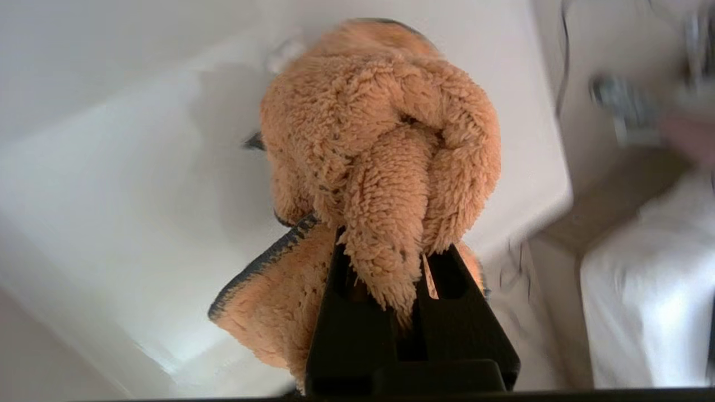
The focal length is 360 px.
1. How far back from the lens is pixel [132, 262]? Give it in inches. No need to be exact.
about 9 inches
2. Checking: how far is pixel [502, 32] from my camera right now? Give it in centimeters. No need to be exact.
about 26 centimeters
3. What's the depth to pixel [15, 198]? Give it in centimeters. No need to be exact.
about 20 centimeters
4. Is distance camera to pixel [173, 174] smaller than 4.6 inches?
no
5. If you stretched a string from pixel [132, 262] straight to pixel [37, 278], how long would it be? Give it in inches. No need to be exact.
about 2 inches
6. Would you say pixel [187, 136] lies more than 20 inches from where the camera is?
no
